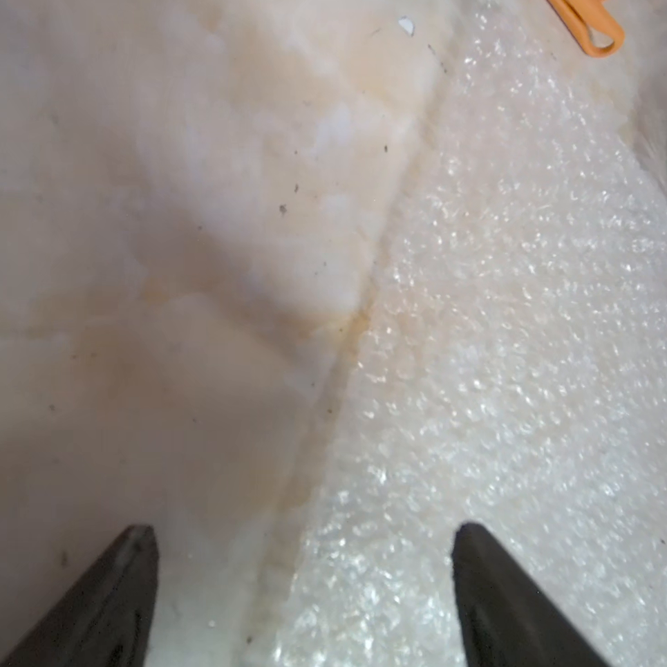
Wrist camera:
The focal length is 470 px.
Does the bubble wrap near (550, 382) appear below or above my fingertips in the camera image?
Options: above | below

above

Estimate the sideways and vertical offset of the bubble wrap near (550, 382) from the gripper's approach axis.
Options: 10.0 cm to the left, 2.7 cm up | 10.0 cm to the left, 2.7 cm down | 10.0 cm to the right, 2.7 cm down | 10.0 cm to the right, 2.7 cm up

10.0 cm to the right, 2.7 cm down

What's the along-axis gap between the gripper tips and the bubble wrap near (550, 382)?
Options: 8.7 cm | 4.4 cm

8.7 cm

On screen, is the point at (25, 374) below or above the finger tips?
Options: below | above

above

